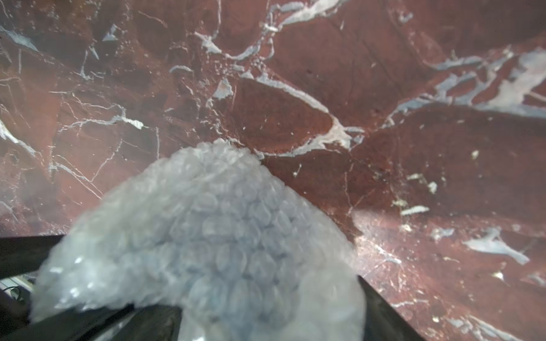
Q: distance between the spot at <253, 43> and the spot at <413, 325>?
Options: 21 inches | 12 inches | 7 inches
7 inches
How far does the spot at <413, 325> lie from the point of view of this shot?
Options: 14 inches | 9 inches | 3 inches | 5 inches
5 inches
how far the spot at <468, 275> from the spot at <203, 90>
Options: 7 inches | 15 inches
7 inches
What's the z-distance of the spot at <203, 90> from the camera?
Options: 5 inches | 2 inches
5 inches
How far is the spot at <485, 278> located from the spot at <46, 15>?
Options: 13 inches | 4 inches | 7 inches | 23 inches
13 inches
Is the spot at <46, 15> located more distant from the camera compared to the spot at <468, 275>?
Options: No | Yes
Yes
